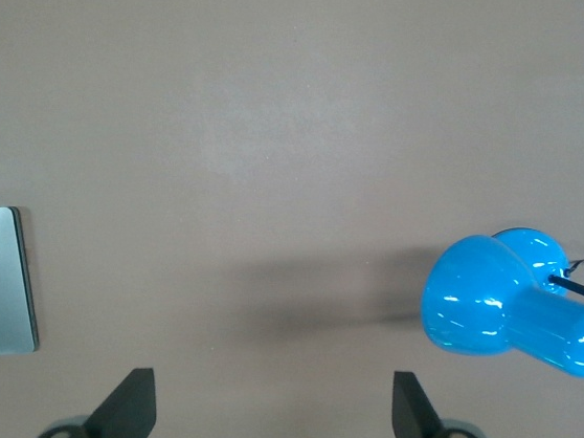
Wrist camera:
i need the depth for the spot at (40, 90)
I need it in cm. 56.3 cm
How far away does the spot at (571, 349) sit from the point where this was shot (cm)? 27.4 cm
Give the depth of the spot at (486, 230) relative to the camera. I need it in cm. 56.2 cm
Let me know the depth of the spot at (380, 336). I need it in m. 0.580 m
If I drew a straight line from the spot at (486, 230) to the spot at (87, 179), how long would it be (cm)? 56.4 cm
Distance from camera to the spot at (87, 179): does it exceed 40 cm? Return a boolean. true
